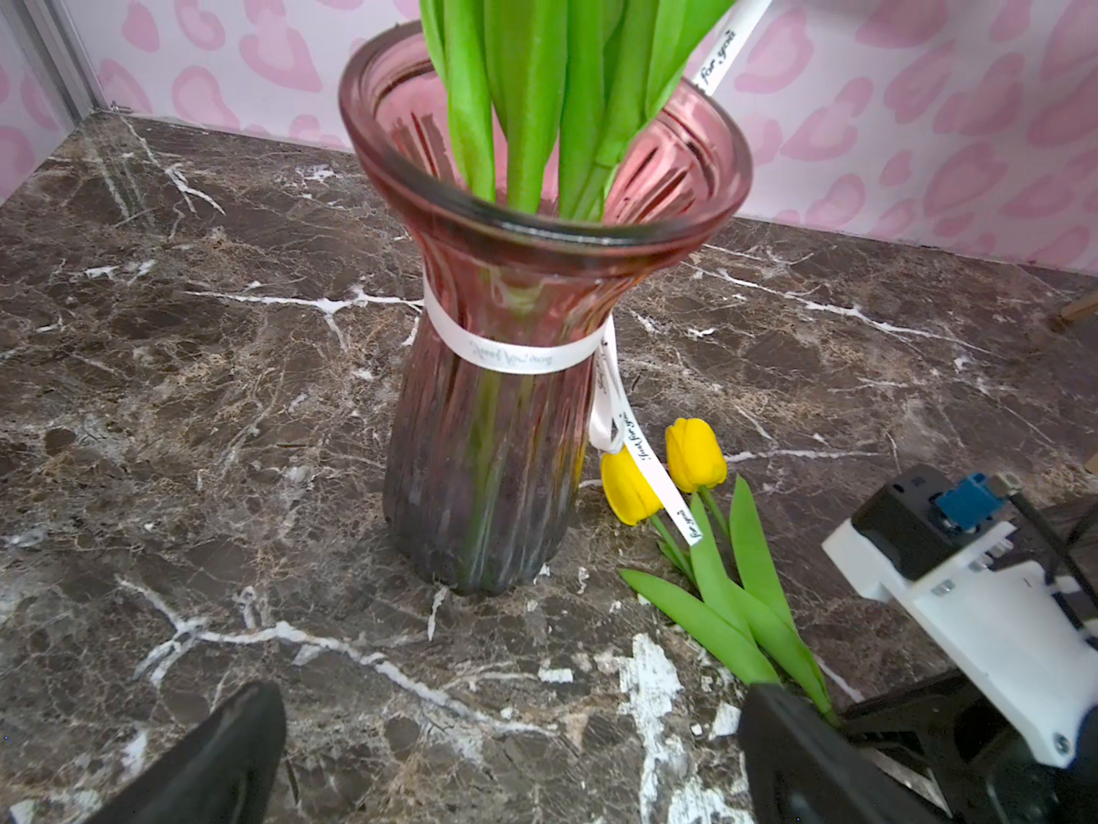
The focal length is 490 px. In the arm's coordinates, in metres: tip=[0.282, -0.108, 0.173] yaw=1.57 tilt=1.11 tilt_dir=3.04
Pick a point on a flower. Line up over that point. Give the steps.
Flower: pixel (696, 462)
Where the gripper would land: (439, 768)
Gap right in the picture ≈ 0.144 m
Gap up in the picture ≈ 0.149 m
Picture right, in the arm's axes = (cos(yaw), sin(yaw)) = (cos(1.57), sin(1.57)) = (0.001, 1.000)
Picture up, in the arm's axes = (-sin(yaw), cos(yaw)) = (-1.000, 0.001)
Move = gap right · picture right + gap up · picture up = 0.144 · (0.001, 1.000) + 0.149 · (-1.000, 0.001) = (-0.149, 0.144) m
Goal = tip + move = (0.282, -0.108) + (-0.149, 0.144) = (0.133, 0.036) m
Distance to move = √((-0.149)² + 0.144²) = 0.207 m
Already lined up (within 0.02 m)? 0.207 ≥ 0.02, so no
